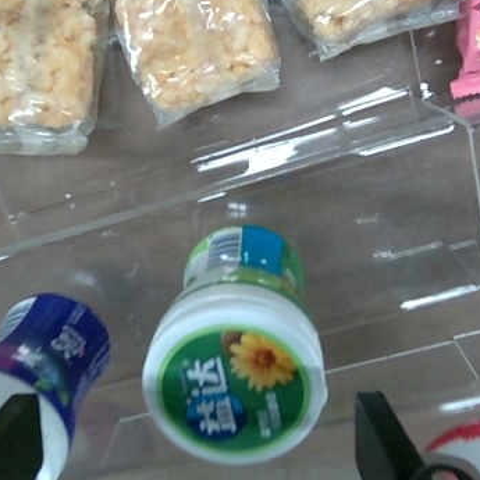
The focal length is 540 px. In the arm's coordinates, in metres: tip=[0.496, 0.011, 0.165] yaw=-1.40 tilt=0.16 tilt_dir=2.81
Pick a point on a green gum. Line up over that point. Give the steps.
Green gum: at (234, 366)
Going straight down, the gripper lands at: (205, 388)
Gap right in the image ≈ 0.008 m
Gap up in the image ≈ 0.007 m
Image right, in the arm's axes = (cos(yaw), sin(yaw)) = (cos(-1.40), sin(-1.40)) = (0.170, -0.985)
Image up, in the arm's axes = (-sin(yaw), cos(yaw)) = (0.985, 0.170)
Move = gap right × image right + gap up × image up = 0.008 × (0.170, -0.985) + 0.007 × (0.985, 0.170) = (0.008, -0.007) m
Goal = tip + move = (0.496, 0.011) + (0.008, -0.007) = (0.504, 0.004) m
Length of the move = √(0.008² + (-0.007)²) = 0.011 m
Already lined up (within 0.02 m)? 0.011 < 0.02, so yes
